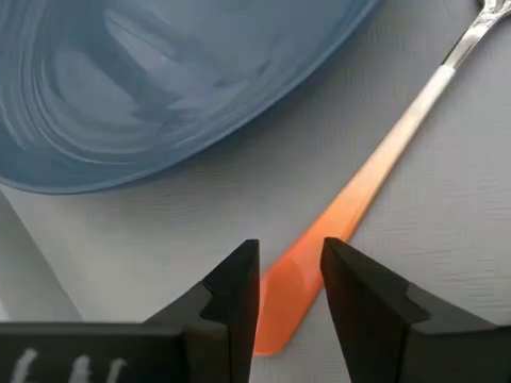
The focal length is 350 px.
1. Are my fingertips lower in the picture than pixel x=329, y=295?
no
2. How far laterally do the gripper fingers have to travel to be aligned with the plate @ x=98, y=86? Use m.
0.087 to the left
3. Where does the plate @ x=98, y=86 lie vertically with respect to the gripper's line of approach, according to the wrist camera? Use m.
0.045 up
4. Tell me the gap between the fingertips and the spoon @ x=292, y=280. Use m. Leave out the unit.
0.009
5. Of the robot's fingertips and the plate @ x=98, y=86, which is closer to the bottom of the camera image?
the robot's fingertips
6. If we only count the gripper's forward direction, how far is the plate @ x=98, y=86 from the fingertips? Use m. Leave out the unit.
0.077
